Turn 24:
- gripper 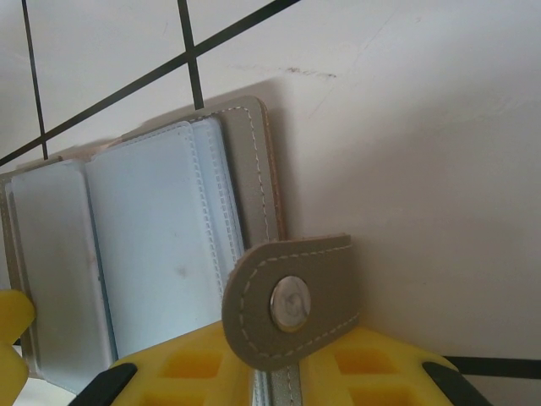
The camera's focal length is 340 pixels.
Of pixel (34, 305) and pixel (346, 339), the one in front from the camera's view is pixel (346, 339).
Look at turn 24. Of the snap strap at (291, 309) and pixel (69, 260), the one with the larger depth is pixel (69, 260).
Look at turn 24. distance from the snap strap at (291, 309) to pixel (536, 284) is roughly 5.0 cm
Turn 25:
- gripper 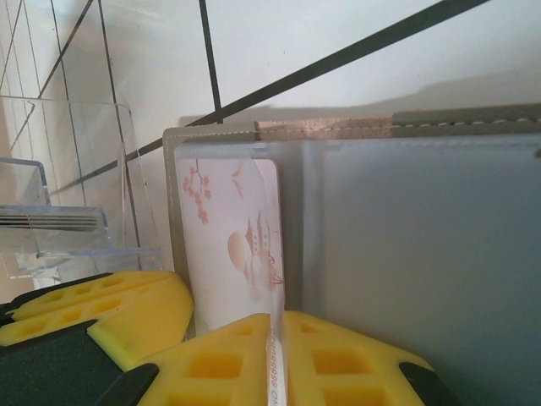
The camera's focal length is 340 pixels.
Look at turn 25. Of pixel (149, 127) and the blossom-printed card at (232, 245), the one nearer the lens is the blossom-printed card at (232, 245).
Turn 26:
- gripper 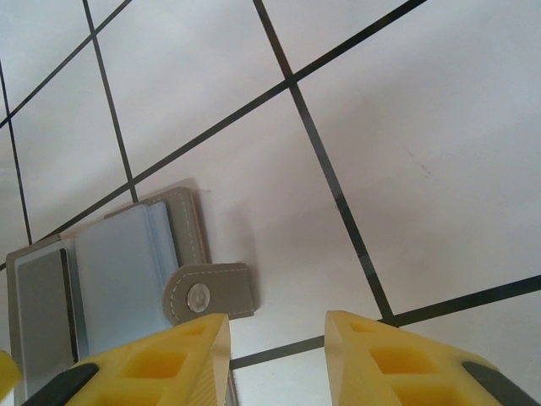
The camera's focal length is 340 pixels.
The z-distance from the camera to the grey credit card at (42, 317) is 18.7 cm.
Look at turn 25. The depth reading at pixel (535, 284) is 5.3 cm.
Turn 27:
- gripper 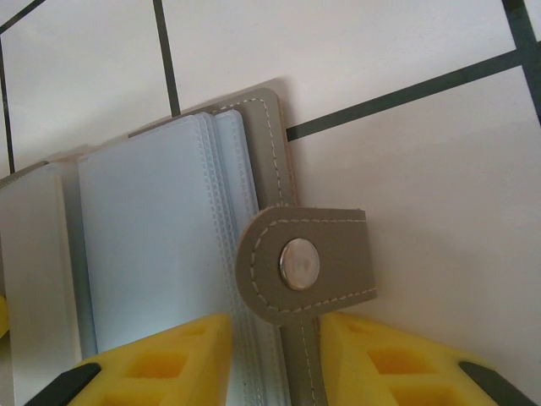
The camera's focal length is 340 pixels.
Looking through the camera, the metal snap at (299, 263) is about 6.2 cm away.
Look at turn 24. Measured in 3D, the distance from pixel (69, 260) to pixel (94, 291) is 1.9 cm.
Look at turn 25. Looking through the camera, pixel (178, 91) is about 14.1 cm away.
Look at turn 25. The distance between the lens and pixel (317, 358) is 7.0 cm.
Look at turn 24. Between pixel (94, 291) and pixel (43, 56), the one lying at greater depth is pixel (43, 56).
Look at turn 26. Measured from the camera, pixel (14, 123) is 23.5 cm away.
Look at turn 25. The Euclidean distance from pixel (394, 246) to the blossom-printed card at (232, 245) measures 5.3 cm.
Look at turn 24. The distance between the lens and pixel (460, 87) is 7.2 cm.
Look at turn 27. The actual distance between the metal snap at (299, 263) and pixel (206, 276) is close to 4.3 cm.
